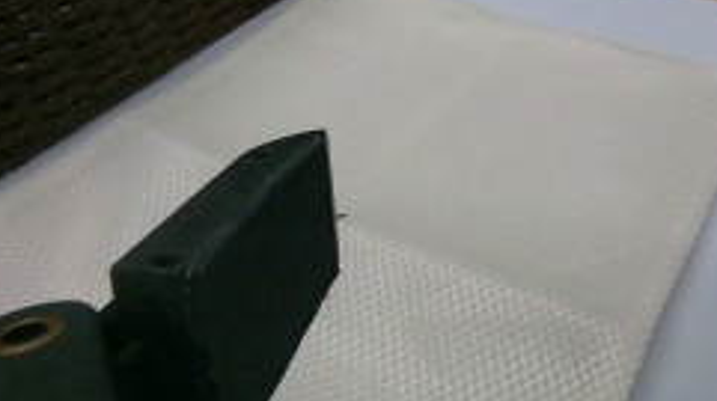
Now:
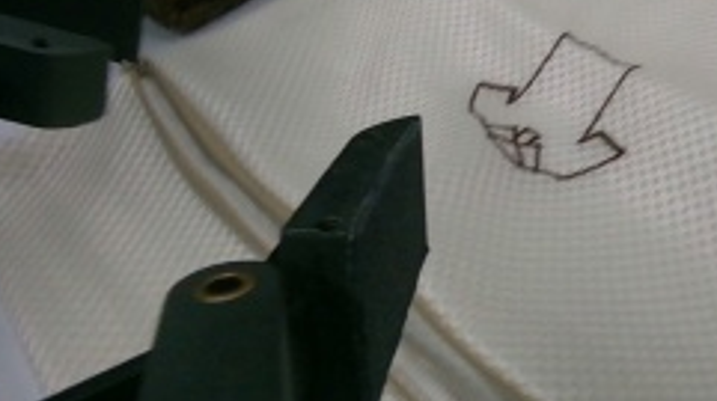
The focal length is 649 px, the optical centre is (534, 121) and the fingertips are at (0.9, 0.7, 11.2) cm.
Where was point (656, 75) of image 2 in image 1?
[361, 221]
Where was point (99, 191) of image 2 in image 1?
out of view
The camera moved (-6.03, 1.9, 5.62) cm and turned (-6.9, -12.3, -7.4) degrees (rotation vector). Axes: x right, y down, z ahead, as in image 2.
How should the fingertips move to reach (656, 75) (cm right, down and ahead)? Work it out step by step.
Same point in image 1: (361, 221)
Lens distortion: small
With the camera's turn undone = (361, 221) rotated by (6.9, 12.3, 7.4) degrees = (499, 127)
Shift in x = 499 − 656 = -157 px
Pixels from centre = 499 − 534 = -35 px
Depth = (focal length × move right − pixels from centre × move ahead) ÷ shift = (649 × (-6.03) − (-35) × 5.62) ÷ (-157) = (-3913.47 − (-196.7)) ÷ (-157) = -3716.77 ÷ (-157) = 23.7 cm
Right of the camera = (x − centre x) × depth ÷ focal length = (656 − 534) × 23.7 ÷ 649 = 4.5 cm
Down from the camera = (y − centre y) × depth ÷ focal length = (75 − 121) × 23.7 ÷ 649 = -1.7 cm
From the fingertips = (right, down, depth) − fingertips = (4.5, -1.7, 23.7) − (0.9, 0.7, 11.2) = (3.6, -2.4, 12.5) cm
Would the fingertips close on that exact spot? no
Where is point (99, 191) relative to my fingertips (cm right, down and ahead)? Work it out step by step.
Same point in image 1: out of view, so can't triangulate
Depth by eye ≈ 21.0 cm
Right of the camera = (x − centre x) × depth ÷ focal length = (99 − 534) × 21.0 ÷ 649 = -14.1 cm
Down from the camera = (y − centre y) × depth ÷ focal length = (191 − 121) × 21.0 ÷ 649 = 2.3 cm
From the fingertips = (right, down, depth) − fingertips = (-14.1, 2.3, 21.0) − (0.9, 0.7, 11.2) = (-15.0, 1.6, 9.8) cm
Would the fingertips close on that exact spot? no
